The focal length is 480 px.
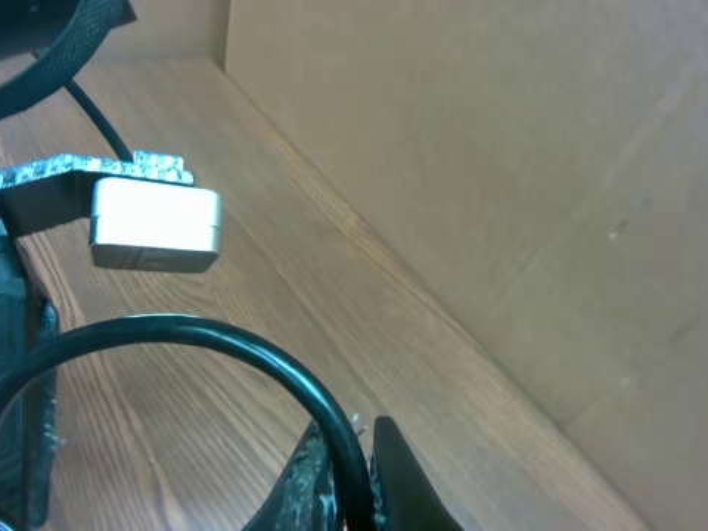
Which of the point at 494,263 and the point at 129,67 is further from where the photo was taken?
the point at 129,67

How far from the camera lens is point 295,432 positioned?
18.23 inches

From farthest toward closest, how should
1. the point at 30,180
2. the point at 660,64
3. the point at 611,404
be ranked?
the point at 611,404 > the point at 660,64 > the point at 30,180

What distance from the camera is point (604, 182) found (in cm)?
42.7

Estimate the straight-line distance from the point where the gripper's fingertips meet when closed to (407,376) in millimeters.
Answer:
458

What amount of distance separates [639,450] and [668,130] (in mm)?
315

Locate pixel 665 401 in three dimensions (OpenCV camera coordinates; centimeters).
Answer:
(29.4, 12.8, 44.0)

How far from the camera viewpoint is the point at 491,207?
0.528 meters

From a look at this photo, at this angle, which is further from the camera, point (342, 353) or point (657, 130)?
point (342, 353)

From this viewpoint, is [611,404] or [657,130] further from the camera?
[611,404]

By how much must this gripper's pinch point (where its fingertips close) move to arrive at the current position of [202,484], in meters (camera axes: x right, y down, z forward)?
(-0.131, 0.153, 0.317)

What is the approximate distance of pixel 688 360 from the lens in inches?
16.33

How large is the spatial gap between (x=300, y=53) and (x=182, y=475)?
1.910 ft

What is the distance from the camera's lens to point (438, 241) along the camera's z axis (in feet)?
1.982

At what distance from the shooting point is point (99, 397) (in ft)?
1.441

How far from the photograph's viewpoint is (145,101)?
0.770 m

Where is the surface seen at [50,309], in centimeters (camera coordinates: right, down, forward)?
(-11.6, 1.7, 18.5)

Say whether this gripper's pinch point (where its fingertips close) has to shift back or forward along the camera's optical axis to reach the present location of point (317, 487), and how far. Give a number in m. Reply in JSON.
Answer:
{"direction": "back", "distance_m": 0.030}

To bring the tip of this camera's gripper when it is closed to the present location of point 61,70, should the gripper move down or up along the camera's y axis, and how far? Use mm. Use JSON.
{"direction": "up", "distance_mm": 97}

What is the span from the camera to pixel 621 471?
19.55 inches

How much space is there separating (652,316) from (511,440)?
19.8 centimetres

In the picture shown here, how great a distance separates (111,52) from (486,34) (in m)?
0.672

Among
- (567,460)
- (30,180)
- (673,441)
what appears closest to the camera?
(30,180)

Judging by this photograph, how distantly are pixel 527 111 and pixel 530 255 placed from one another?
0.490 ft

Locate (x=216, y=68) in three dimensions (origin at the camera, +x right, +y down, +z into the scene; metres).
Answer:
(-0.256, -0.367, 0.893)

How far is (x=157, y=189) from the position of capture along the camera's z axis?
0.165 meters

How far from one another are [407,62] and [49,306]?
1.604ft
